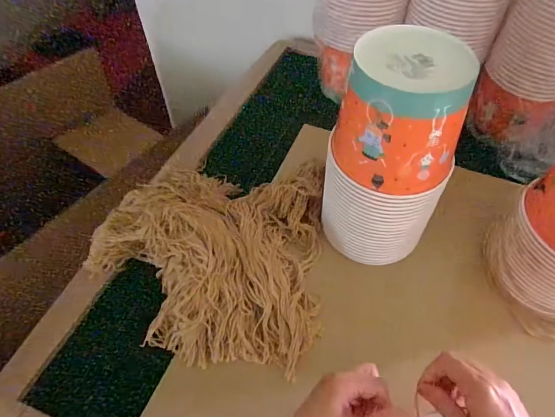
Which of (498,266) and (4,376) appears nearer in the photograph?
(4,376)

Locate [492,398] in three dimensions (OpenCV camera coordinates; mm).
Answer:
(172, 151, 297)

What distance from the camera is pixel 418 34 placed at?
0.424m

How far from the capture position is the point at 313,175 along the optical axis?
2.043ft

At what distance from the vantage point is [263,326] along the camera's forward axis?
0.511 m

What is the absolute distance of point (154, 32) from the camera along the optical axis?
119.3 centimetres

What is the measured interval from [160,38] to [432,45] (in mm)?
1016

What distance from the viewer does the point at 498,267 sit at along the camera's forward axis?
0.550m

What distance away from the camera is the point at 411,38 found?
1.384 ft

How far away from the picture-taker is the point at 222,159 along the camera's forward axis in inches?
27.77

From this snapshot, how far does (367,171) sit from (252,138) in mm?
346

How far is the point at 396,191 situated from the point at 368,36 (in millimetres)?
176

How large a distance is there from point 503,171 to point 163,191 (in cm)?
59.4

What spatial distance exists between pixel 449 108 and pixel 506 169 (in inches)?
15.28

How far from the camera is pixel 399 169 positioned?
426mm

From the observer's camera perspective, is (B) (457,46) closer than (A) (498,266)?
Yes

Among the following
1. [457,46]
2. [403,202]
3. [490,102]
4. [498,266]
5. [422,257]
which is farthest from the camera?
[490,102]

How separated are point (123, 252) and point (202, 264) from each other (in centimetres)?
13.5

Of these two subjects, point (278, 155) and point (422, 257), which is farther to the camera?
point (278, 155)

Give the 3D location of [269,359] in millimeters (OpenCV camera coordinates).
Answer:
(-10, 193, 498)

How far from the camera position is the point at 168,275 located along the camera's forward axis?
531mm

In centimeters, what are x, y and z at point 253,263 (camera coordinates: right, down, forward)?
(-3.2, 7.5, 53.3)

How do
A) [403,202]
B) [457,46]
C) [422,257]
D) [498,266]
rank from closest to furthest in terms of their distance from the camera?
1. [457,46]
2. [403,202]
3. [498,266]
4. [422,257]
